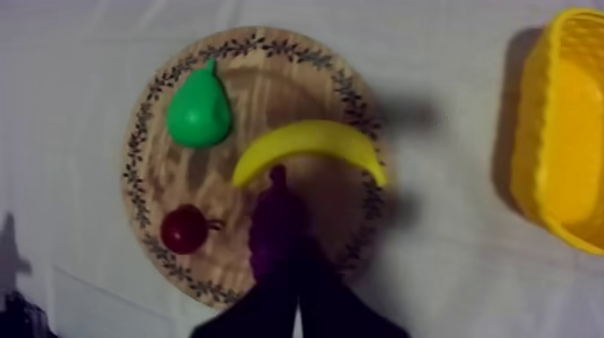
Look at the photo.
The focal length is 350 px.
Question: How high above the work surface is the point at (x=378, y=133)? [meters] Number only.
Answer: 0.015

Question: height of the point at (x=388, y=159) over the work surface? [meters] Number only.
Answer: 0.016

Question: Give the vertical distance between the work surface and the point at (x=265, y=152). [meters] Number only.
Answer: 0.038

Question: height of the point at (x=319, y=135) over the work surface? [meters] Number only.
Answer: 0.042

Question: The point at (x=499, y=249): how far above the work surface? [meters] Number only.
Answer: 0.000

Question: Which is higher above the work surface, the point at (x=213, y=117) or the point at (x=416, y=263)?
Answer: point at (x=213, y=117)

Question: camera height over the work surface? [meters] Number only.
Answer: 0.351

